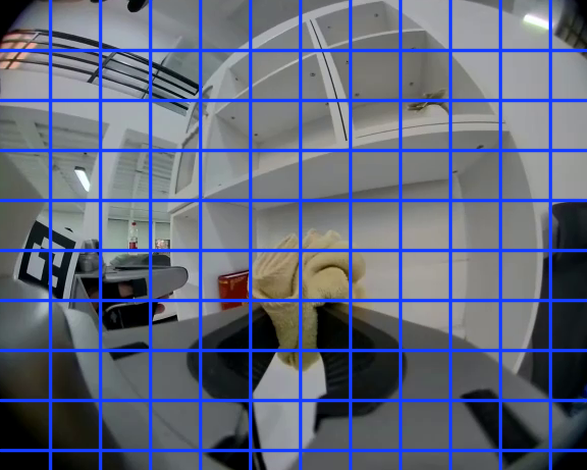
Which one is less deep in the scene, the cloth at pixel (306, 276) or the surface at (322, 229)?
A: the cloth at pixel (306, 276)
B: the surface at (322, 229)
A

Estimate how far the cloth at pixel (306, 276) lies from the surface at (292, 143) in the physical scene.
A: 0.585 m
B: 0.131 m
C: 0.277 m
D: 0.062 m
A

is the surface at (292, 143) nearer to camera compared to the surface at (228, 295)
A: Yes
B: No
B

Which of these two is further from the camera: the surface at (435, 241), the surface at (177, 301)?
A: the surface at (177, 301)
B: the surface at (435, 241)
A

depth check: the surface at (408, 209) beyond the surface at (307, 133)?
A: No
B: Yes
A

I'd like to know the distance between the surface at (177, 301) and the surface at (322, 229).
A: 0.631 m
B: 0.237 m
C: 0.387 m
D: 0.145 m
A

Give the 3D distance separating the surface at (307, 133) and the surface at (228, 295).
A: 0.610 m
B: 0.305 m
A

